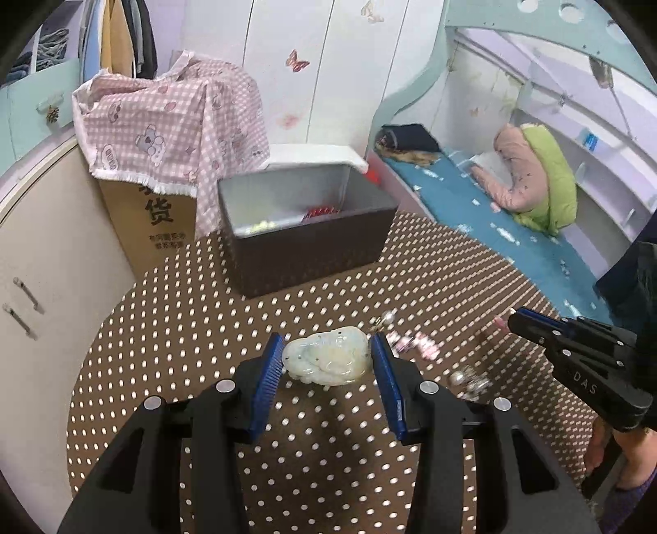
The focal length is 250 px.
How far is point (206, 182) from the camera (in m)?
0.56
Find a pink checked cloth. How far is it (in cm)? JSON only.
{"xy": [164, 119], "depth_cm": 45.7}
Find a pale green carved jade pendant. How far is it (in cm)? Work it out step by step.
Position in the image: (327, 362)
Edges: (320, 332), (333, 386)
Size in the image = sqrt((333 - 320)^2 + (386 - 332)^2) = 56 px
Actual size ≈ 2.8 cm
Depth = focal length * actual size / size in the image = 250 * 2.8 / 56 = 12.5 cm
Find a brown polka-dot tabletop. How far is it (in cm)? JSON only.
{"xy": [197, 329], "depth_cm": 17.9}
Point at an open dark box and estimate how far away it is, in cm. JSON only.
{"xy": [306, 242], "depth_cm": 19.0}
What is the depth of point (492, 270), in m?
0.29
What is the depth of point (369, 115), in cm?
128.6
